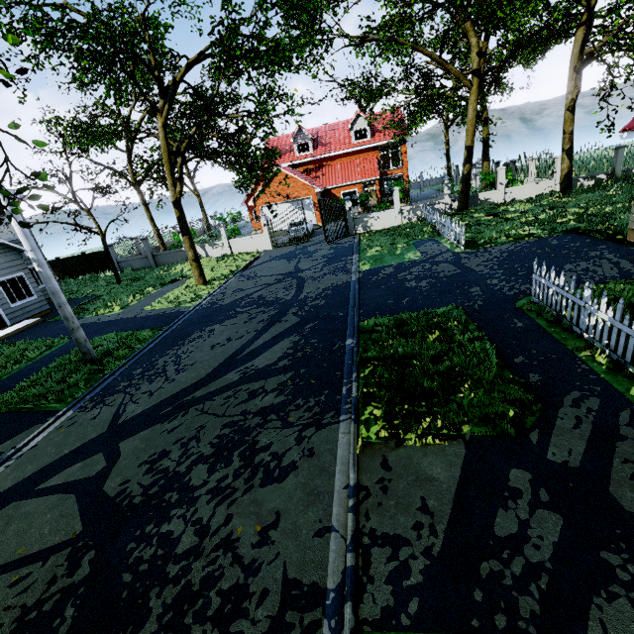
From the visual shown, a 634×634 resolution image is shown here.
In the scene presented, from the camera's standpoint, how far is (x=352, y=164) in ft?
107

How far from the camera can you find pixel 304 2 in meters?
14.2

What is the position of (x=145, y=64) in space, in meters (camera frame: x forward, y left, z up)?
(14.27, 7.73, 11.35)

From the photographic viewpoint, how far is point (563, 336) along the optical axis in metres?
6.42

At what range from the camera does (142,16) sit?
13.7 m

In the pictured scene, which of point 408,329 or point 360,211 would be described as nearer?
point 408,329

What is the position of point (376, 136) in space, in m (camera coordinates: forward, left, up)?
(32.09, -6.07, 18.30)

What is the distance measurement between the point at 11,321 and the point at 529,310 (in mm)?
21170

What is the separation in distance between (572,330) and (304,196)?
26409 mm

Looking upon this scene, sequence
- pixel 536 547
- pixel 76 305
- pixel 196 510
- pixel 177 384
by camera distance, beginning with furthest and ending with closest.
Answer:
pixel 76 305 → pixel 177 384 → pixel 196 510 → pixel 536 547

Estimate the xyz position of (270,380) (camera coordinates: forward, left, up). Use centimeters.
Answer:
(721, 105, -145)

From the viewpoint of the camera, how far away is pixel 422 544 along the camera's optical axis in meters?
3.51

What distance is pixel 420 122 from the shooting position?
21312 millimetres

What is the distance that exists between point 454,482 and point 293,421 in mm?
2809

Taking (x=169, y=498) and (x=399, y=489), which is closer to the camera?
(x=399, y=489)

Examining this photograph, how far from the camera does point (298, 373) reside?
286 inches

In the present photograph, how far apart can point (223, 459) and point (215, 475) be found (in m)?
0.32

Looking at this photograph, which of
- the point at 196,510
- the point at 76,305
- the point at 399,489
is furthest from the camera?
the point at 76,305

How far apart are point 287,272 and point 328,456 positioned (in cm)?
1214

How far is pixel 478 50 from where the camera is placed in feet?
56.6

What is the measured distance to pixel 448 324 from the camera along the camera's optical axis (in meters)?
7.84

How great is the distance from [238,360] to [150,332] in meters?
5.33

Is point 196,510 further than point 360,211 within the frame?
No
